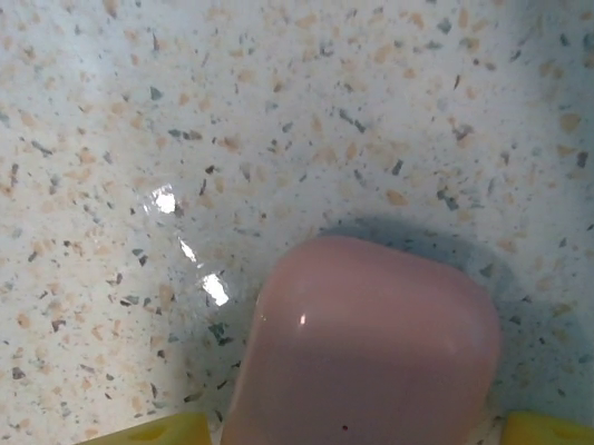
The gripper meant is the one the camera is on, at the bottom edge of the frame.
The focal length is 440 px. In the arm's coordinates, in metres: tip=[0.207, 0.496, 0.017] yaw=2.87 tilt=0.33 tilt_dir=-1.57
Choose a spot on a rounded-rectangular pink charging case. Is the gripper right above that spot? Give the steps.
Rounded-rectangular pink charging case: pixel (364, 384)
Going straight down, the gripper lands at: (355, 433)
Error right in the image ~ 0.003 m
Error up in the image ~ 0.018 m
Image right, in the arm's axes = (cos(yaw), sin(yaw)) = (cos(2.87), sin(2.87)) = (-0.963, 0.268)
Image up, in the arm's axes = (-sin(yaw), cos(yaw)) = (-0.268, -0.963)
Move = error right * image right + error up * image up = 0.003 * (-0.963, 0.268) + 0.018 * (-0.268, -0.963) = (-0.008, -0.017) m
Goal = tip + move = (0.207, 0.496) + (-0.008, -0.017) = (0.199, 0.479) m
Distance to move = sqrt((-0.008)**2 + (-0.017)**2) = 0.019 m
Lined up (within 0.02 m)? 0.019 < 0.02, so yes
